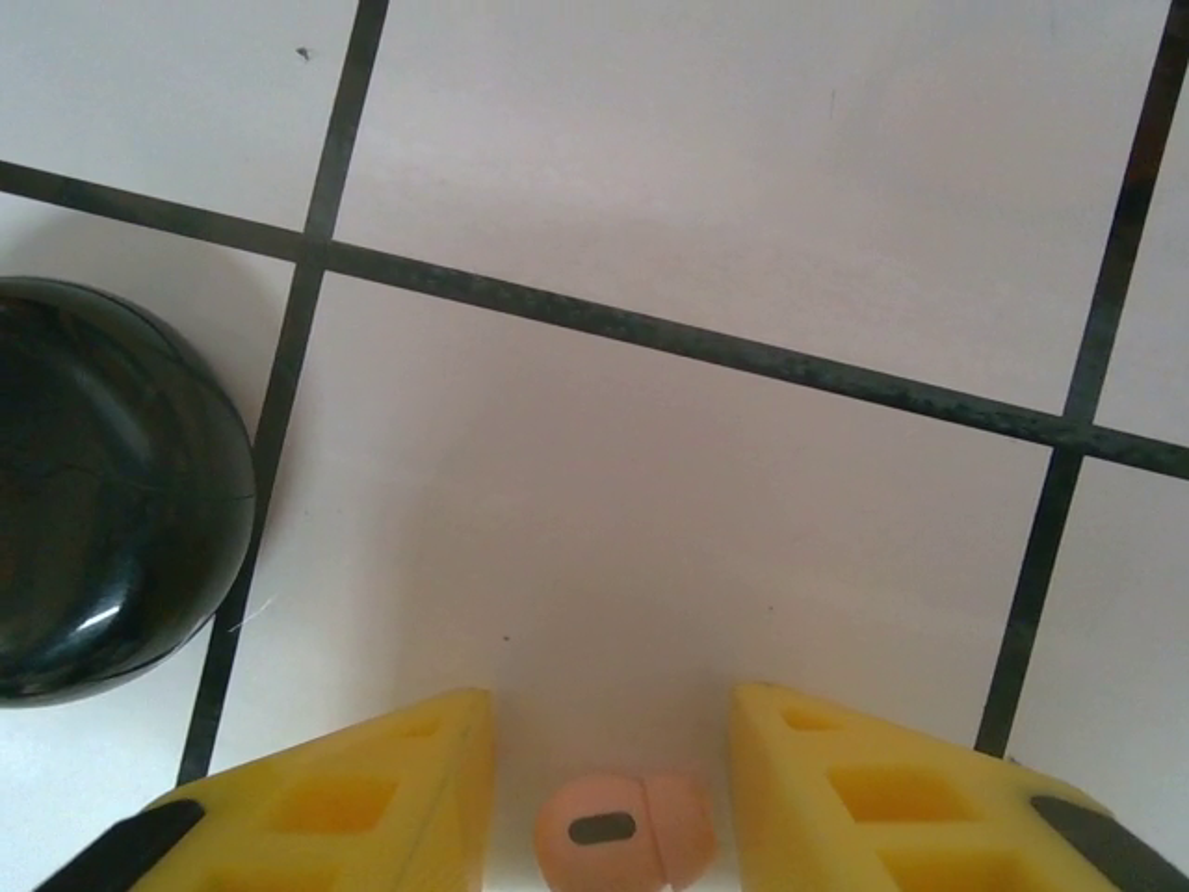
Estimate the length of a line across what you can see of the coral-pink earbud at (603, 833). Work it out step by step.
Real span ≈ 2.1 cm
Edges: (535, 833), (714, 833)
Span in the image = 714 - 535 = 179 px
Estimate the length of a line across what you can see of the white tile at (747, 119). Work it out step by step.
Real span ≈ 9.5 cm
Edges: (385, 32), (1113, 207)
Span in the image = √((1113 - 385)² + (207 - 32)²) = 749 px
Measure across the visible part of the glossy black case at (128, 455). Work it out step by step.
Real span ≈ 4.4 cm
Edges: (128, 303), (128, 679)
Span in the image = 679 - 303 = 376 px
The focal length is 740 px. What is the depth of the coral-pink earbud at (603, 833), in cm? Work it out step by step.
Depth = focal length × real span / span in the image = 740 × 2.1 / 179 = 8.7 cm
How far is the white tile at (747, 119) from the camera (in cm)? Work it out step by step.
Depth = focal length × real span / span in the image = 740 × 9.5 / 749 = 9.4 cm
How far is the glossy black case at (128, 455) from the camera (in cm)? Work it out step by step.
Depth = focal length × real span / span in the image = 740 × 4.4 / 376 = 8.7 cm
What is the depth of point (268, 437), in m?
0.10
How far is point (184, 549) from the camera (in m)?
0.08
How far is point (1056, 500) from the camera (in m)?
0.09
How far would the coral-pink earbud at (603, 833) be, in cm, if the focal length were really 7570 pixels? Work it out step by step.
Depth = focal length × real span / span in the image = 7570 × 2.1 / 179 = 88.8 cm
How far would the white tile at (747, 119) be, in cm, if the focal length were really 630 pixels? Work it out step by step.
Depth = focal length × real span / span in the image = 630 × 9.5 / 749 = 8.0 cm
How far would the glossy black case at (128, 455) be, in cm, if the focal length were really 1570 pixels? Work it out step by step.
Depth = focal length × real span / span in the image = 1570 × 4.4 / 376 = 18.4 cm
